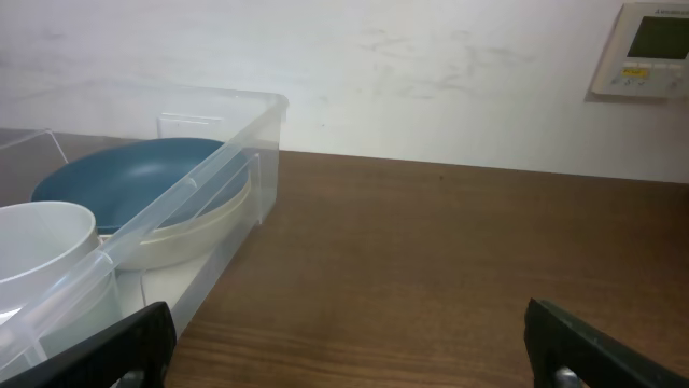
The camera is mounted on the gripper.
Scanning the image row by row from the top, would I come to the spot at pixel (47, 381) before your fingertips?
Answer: No.
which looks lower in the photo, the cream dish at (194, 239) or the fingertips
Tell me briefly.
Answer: The fingertips are lower in the photo.
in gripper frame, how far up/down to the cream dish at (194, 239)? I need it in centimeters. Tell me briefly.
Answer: Go 8.7 cm down.
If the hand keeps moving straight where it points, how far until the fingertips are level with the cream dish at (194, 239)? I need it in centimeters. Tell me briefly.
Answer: About 17.8 cm, forward only.
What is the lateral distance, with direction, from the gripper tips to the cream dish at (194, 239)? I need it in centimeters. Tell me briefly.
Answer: Something like 12.5 cm to the left.
